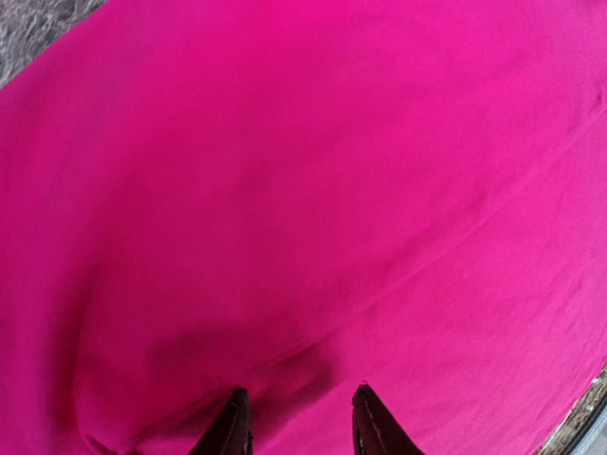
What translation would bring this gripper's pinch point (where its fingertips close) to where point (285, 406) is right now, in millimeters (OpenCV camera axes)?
(-6, 4, 4)

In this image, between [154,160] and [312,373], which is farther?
[312,373]

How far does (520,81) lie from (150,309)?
0.159 meters

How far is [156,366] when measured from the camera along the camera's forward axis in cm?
8.3

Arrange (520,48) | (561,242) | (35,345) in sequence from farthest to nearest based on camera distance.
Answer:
(561,242) > (520,48) > (35,345)

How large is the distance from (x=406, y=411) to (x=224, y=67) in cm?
13.7

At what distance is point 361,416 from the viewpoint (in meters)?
0.078

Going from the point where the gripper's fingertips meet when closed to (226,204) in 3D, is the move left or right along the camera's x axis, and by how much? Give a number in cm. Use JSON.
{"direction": "left", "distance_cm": 2.0}

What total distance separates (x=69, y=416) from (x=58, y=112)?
0.094 meters

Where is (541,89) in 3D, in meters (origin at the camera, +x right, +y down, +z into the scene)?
(0.111, -0.063, 0.108)

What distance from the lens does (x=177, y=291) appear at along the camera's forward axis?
0.082 metres

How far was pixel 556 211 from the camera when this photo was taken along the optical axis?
121 mm

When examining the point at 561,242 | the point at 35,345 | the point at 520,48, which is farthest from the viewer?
the point at 561,242

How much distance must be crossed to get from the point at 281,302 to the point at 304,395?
35mm

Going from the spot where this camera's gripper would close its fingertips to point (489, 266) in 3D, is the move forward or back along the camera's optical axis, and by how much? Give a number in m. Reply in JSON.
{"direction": "forward", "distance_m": 0.019}

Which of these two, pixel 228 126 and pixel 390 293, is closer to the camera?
pixel 228 126

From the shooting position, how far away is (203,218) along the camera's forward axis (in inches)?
3.19

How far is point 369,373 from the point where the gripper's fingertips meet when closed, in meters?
0.026

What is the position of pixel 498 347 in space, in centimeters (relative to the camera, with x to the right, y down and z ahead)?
(9.3, 5.4, 12.2)

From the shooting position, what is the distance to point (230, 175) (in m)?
0.081

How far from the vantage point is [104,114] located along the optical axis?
7.0 centimetres

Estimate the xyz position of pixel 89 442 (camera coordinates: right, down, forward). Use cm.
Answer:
(-7.1, 7.4, 8.0)

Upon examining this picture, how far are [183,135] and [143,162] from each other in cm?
1.2

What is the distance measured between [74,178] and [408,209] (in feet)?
0.315

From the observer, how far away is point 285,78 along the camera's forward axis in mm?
80

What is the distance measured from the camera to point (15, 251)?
0.220 feet
